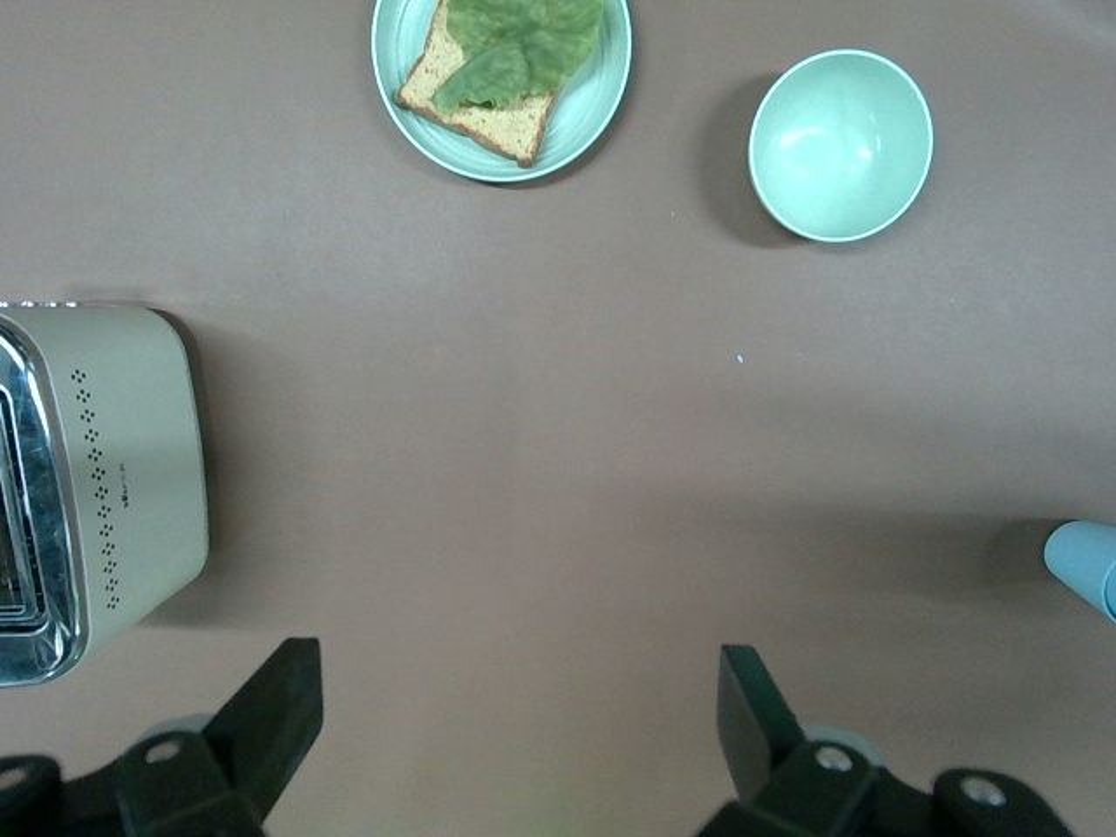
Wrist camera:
Q: Could you tell me whether the bowl would fit into a gap 30 cm wide? Reply YES or NO.
A: YES.
Q: From this vantage point, how far off is the bowl?
A: 52.7 cm.
Q: Need to know the nearer one: the toaster or the plate.
A: The toaster.
